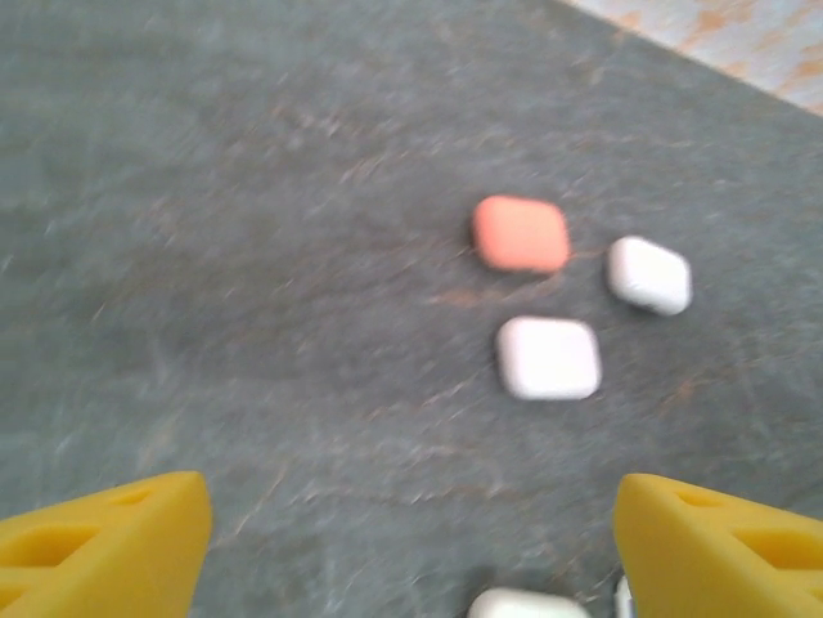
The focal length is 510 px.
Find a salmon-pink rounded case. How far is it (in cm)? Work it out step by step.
Location: (518, 233)
Endpoints: (518, 270), (523, 198)
Span in the image = sqrt((523 - 518)**2 + (270 - 198)**2) = 72 px
True span ~ 4.4 cm
Distance = focal length * true span / span in the image = 510 * 4.4 / 72 = 31.2 cm
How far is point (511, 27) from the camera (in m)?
0.396
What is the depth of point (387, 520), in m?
0.226
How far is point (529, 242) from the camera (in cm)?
29.3
